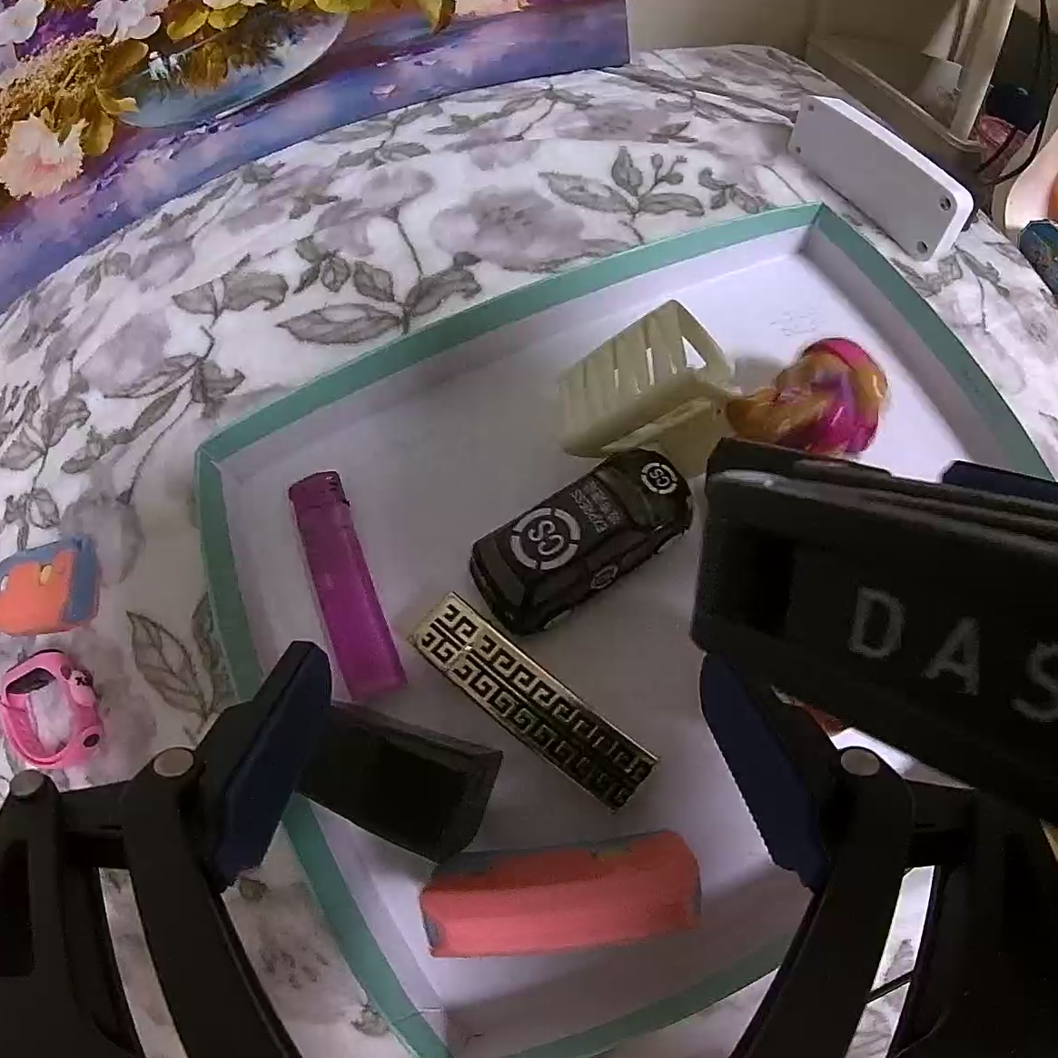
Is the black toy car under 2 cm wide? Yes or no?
No
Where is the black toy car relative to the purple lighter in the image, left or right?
right
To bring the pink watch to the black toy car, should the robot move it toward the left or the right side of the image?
right
